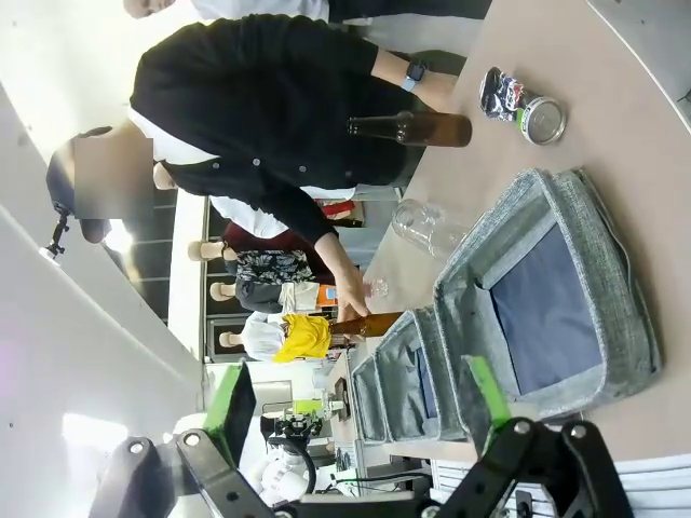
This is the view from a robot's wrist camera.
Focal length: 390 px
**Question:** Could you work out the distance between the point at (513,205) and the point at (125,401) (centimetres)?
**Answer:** 343.6cm

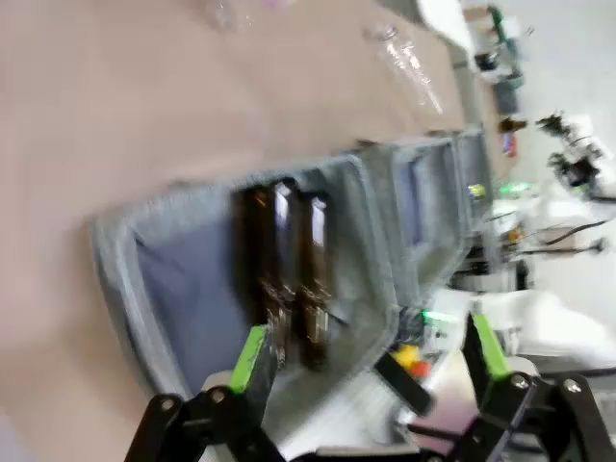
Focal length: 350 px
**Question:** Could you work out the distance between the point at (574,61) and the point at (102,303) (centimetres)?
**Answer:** 350.3cm

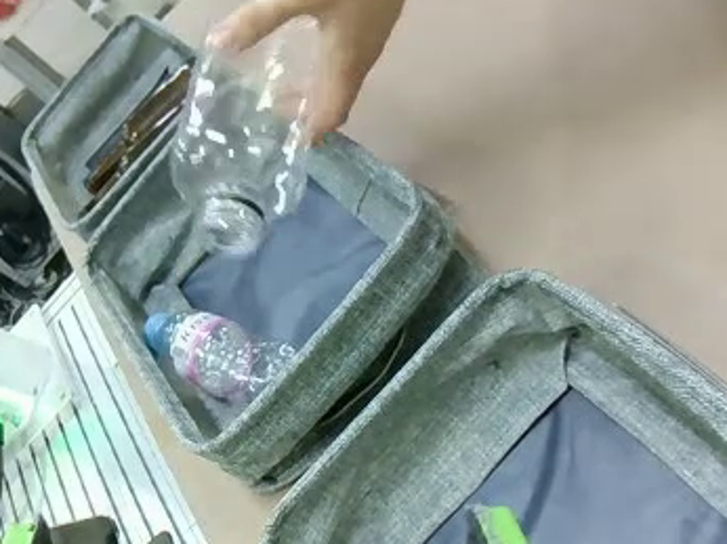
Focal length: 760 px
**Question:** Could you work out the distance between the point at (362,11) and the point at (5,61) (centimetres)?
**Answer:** 210.7cm

